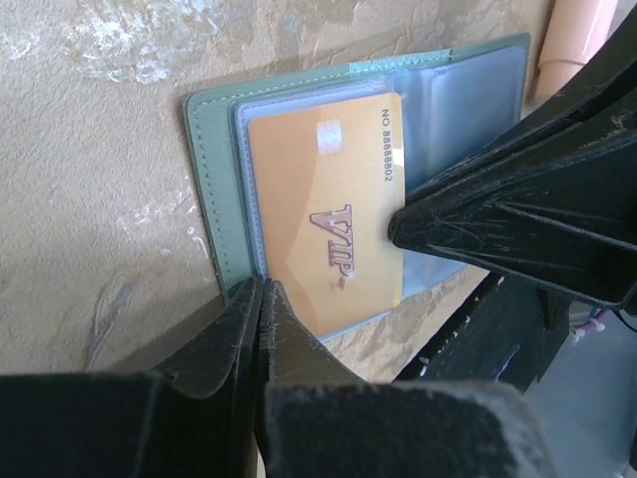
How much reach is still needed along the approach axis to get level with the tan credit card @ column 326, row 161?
About 2.8 centimetres
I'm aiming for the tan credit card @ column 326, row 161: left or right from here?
Right
